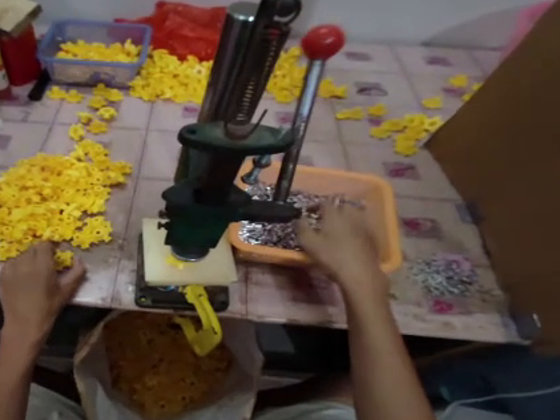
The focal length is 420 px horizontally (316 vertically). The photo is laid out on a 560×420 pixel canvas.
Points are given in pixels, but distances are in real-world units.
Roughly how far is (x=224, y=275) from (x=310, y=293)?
5.21 inches

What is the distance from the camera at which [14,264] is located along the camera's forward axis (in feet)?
1.381

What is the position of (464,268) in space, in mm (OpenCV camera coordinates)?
(239, 113, 690)

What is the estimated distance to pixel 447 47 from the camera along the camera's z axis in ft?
3.948

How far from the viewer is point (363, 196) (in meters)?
0.704

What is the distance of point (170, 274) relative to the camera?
18.37 inches

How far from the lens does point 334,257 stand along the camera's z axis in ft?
1.626

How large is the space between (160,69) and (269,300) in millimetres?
638

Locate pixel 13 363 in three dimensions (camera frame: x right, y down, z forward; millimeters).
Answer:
(-266, 212, 351)

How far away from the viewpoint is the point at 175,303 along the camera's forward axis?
1.600 feet

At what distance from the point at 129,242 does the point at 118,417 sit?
1.356ft

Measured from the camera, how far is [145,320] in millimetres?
917

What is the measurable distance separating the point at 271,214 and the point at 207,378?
2.247 ft

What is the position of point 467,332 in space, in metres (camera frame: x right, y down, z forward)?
(0.224, 0.210, 0.614)

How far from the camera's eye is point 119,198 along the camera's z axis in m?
0.598

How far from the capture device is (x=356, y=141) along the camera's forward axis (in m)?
0.872
